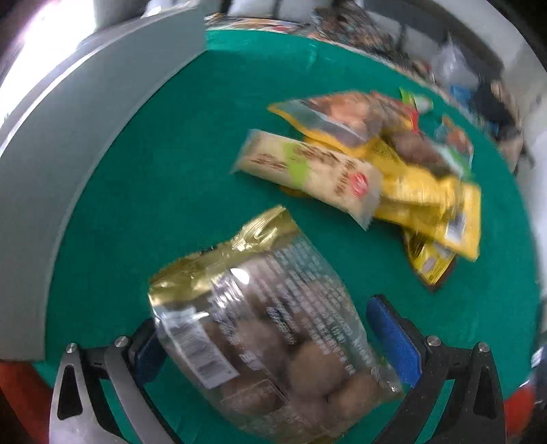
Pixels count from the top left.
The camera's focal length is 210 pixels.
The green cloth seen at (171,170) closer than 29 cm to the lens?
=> Yes.
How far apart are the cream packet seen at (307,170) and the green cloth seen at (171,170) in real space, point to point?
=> 10.5 cm.
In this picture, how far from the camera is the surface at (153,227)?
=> 12.7 cm.
